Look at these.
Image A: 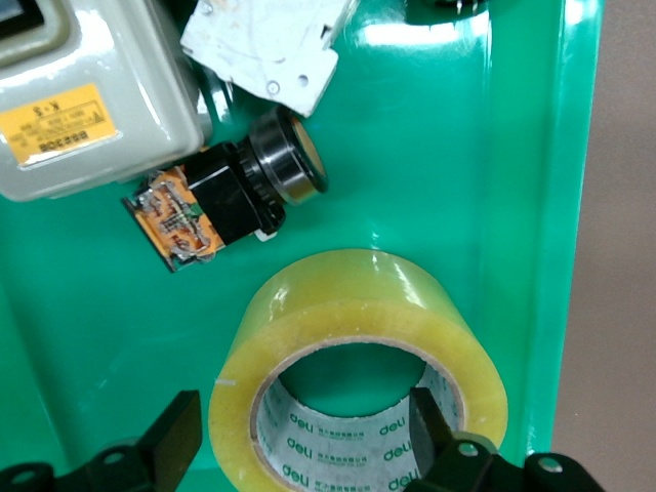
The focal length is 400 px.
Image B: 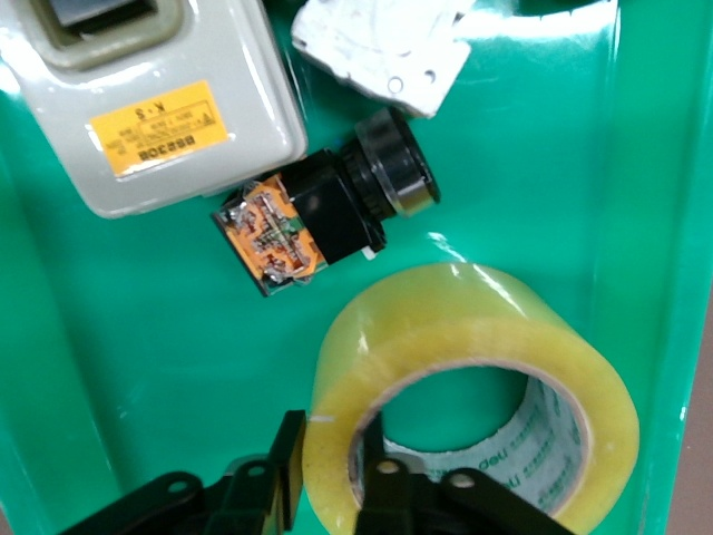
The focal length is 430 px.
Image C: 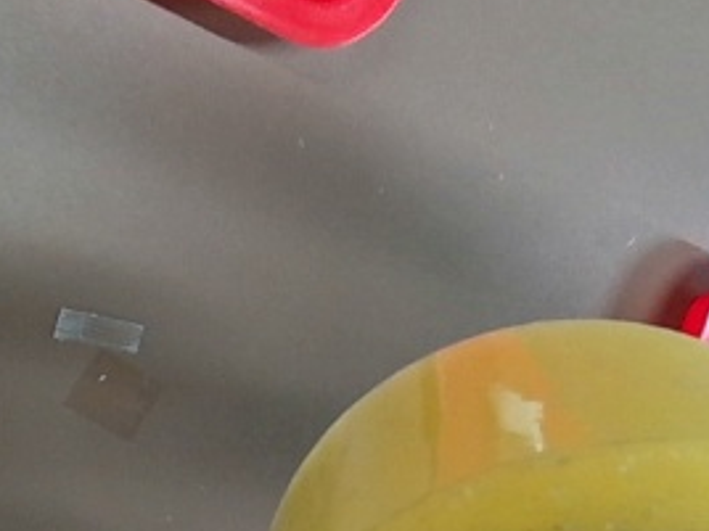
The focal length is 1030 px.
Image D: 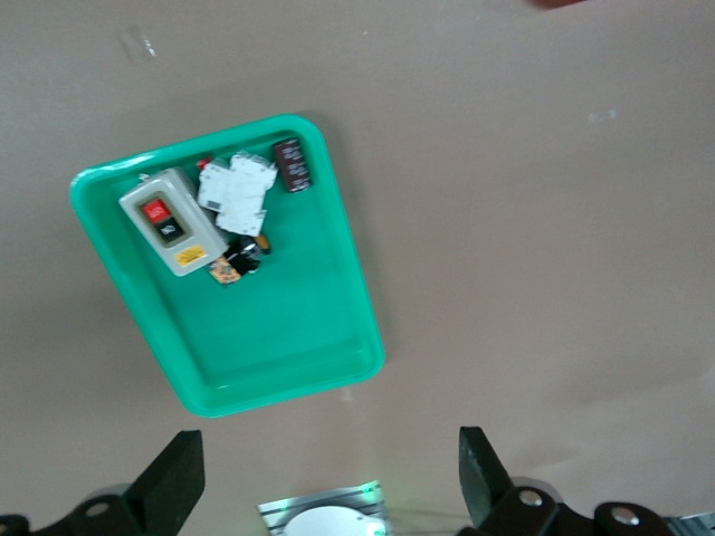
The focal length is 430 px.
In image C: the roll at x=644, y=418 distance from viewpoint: 0.131 meters
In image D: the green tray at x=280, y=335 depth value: 0.547 meters
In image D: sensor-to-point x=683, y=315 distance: 0.585 meters
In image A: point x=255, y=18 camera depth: 0.113 meters
